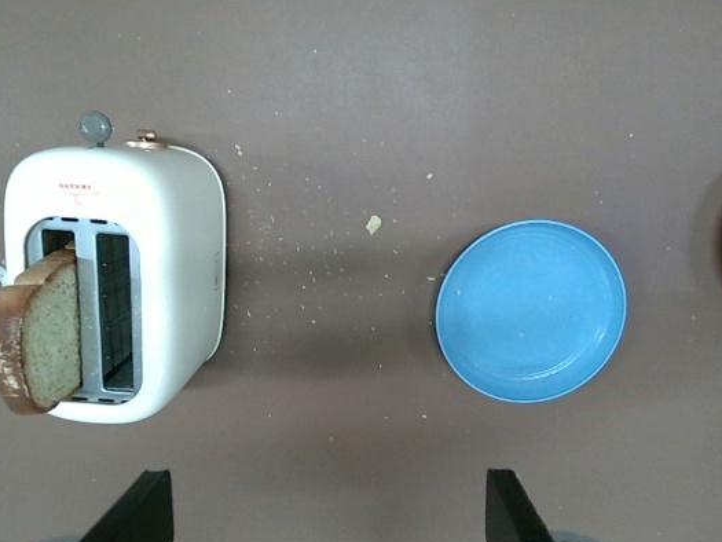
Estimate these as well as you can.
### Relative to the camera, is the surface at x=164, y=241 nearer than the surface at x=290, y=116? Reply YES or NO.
YES

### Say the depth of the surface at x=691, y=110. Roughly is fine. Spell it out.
fifty-two centimetres

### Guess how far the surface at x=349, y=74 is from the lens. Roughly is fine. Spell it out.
fifty-two centimetres

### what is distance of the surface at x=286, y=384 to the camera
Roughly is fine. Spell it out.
sixty centimetres

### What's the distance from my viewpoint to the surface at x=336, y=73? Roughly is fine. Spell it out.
fifty-two centimetres

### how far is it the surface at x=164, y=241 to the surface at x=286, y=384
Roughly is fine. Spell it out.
twenty-five centimetres

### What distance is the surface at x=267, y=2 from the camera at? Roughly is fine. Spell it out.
fifty-one centimetres

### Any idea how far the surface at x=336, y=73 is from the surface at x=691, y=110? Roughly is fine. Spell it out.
thirty-five centimetres

